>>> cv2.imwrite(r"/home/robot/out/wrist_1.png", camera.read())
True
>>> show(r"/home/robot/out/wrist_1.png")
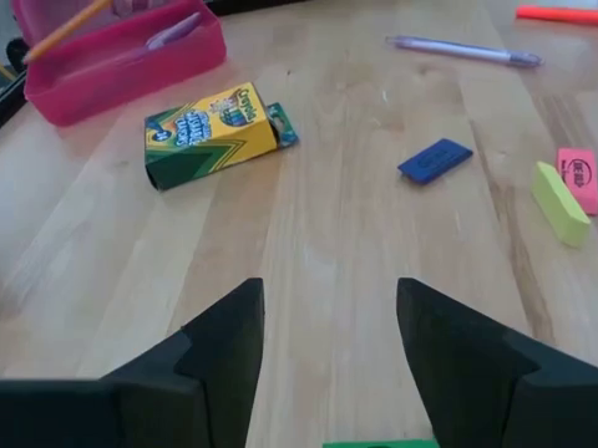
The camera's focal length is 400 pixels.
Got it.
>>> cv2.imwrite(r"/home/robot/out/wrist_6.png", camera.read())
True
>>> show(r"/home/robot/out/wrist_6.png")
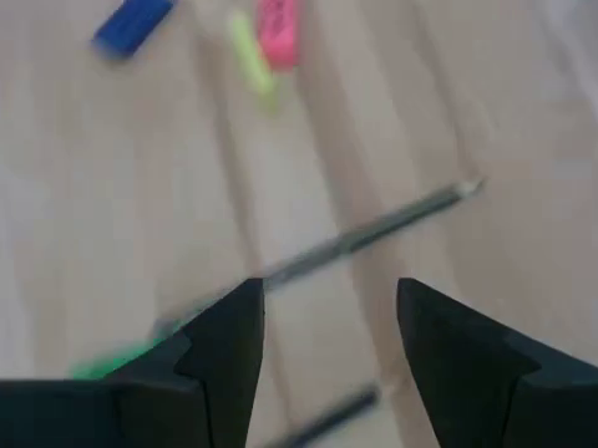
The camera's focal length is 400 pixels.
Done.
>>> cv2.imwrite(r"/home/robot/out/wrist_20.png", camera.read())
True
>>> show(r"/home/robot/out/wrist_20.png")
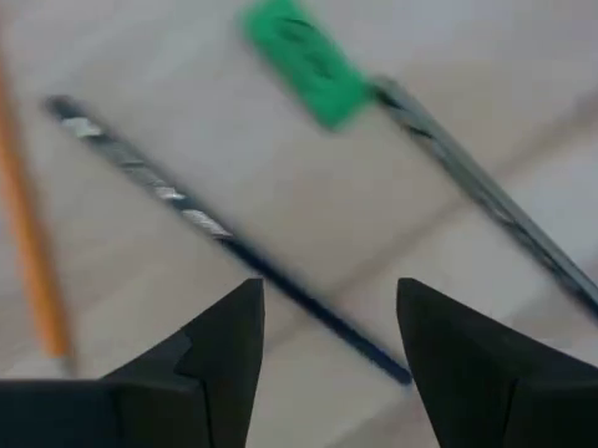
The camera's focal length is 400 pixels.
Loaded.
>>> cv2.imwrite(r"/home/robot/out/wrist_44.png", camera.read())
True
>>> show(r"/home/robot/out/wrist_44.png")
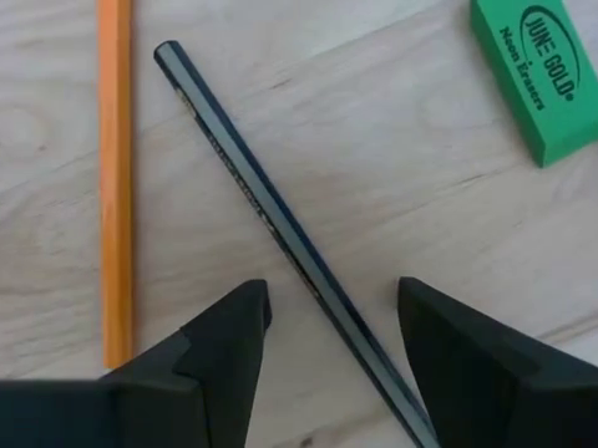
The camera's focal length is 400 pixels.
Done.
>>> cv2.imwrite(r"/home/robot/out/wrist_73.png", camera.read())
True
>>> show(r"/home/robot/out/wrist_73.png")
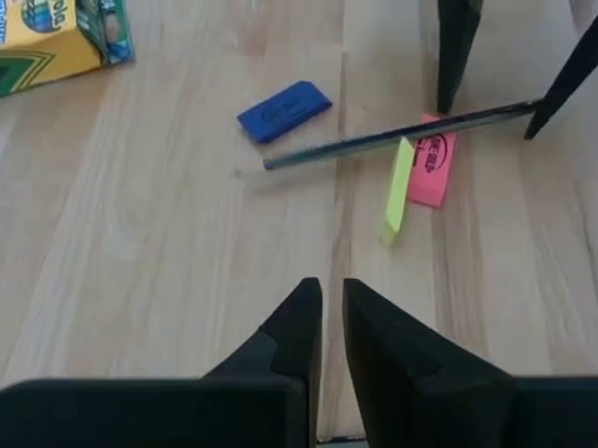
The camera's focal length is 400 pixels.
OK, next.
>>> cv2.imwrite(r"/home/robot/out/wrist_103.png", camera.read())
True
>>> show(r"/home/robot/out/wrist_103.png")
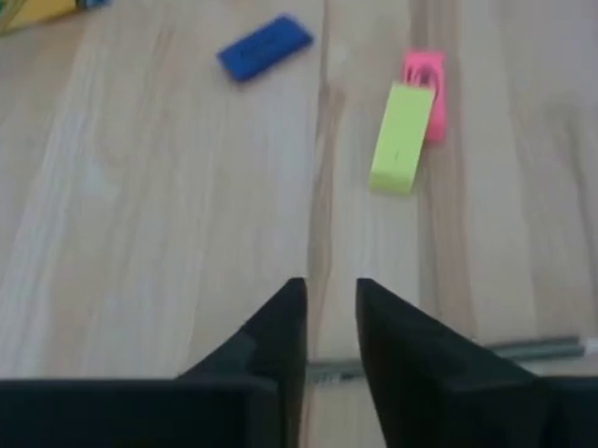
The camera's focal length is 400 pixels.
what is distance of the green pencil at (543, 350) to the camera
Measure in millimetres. Estimated at 151 mm.
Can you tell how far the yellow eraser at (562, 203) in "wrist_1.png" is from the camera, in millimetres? The camera is 206 mm from the yellow eraser at (562, 203) in "wrist_1.png".
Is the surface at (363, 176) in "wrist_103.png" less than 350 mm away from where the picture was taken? Yes.
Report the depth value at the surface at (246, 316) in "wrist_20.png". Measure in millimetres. Close to 82 mm.
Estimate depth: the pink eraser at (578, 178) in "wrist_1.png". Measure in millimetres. 227 mm.
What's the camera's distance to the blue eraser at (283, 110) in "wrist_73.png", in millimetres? It's about 214 mm away.
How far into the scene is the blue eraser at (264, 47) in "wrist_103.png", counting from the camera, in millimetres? That's 206 mm.
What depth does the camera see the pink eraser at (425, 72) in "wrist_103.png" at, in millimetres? About 194 mm.
